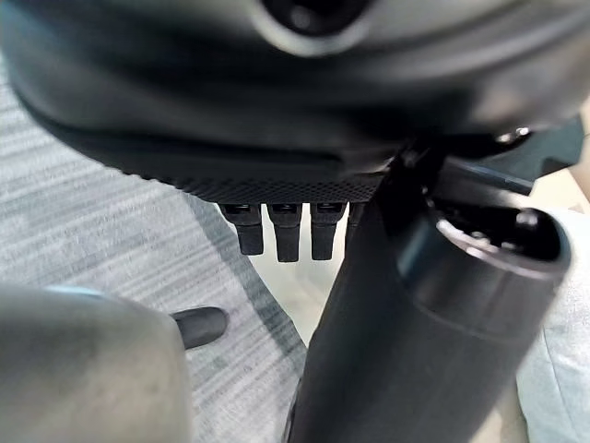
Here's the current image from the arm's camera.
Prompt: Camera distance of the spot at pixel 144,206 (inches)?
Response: 22.7 inches

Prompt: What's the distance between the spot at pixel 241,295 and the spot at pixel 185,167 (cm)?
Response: 56.6 centimetres

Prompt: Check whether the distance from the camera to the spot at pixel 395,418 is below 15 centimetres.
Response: Yes

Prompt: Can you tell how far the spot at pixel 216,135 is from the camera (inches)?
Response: 2.3 inches

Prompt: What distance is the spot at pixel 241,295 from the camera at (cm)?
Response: 60.0 centimetres

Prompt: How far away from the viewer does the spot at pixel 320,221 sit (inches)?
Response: 5.4 inches

